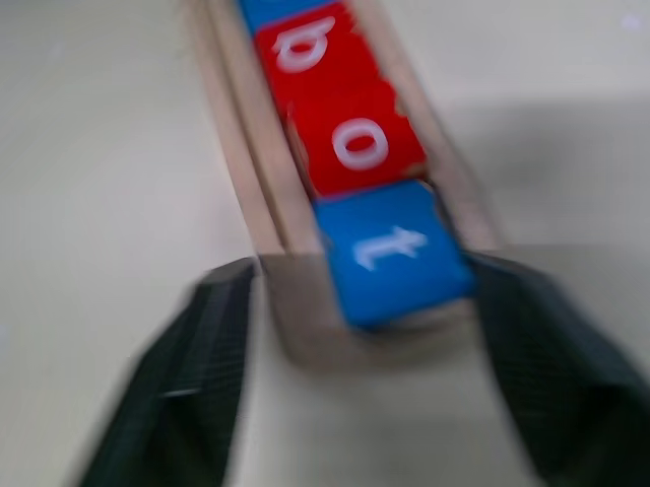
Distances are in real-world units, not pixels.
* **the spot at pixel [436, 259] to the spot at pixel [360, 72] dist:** 2.3 inches
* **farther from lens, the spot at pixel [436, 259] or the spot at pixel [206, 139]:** the spot at pixel [206, 139]
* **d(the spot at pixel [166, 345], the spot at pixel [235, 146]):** 2.7 inches
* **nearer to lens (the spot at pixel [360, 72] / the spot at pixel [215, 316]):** the spot at pixel [215, 316]
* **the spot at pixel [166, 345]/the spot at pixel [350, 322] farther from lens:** the spot at pixel [350, 322]
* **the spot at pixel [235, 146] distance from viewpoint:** 4.7 inches
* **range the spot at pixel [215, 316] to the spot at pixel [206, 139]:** 2.7 inches
